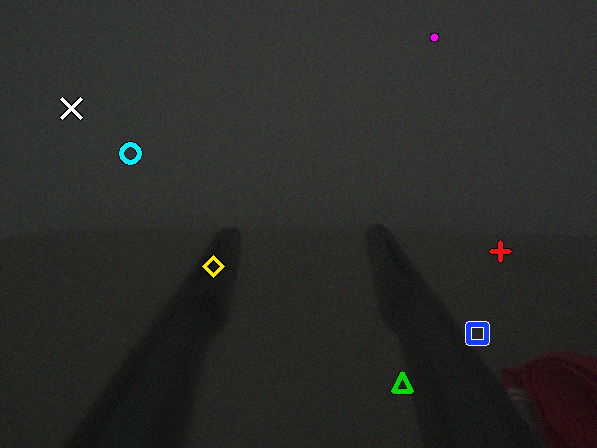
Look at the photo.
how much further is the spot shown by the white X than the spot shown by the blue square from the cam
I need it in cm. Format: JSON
{"answer_cm": 27.8}
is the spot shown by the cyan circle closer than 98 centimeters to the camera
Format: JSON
{"answer": true}
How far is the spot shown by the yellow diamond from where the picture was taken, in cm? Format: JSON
{"answer_cm": 8.5}
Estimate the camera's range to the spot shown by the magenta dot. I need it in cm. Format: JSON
{"answer_cm": 51.9}
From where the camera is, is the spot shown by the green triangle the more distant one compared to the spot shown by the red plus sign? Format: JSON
{"answer": false}
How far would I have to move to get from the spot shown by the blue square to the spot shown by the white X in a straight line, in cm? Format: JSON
{"answer_cm": 69.6}
